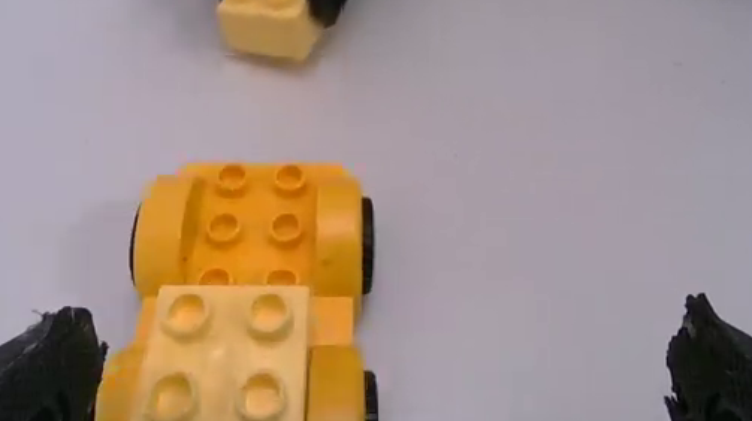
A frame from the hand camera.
Operator: What move in the plane perpendicular to the gripper's axis makes the tool tip face the yellow brick at pixel x=219, y=417 head-on?
Robot: 1.2 inches left; 0.8 inches down.
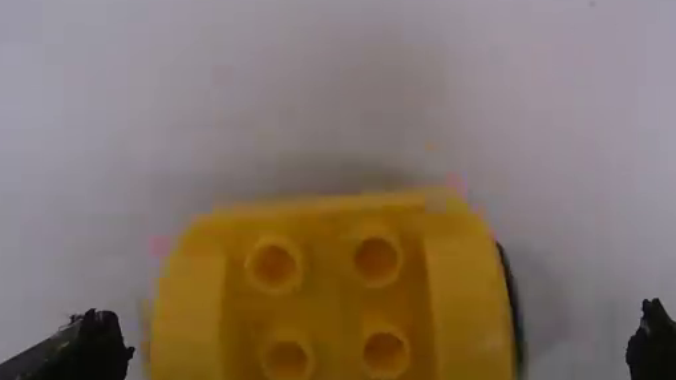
Operator: What move in the plane perpendicular to the gripper's axis makes the tool tip face the orange-yellow block at pixel x=332, y=330 head-on?
Robot: 0.3 inches left; 0.5 inches up.
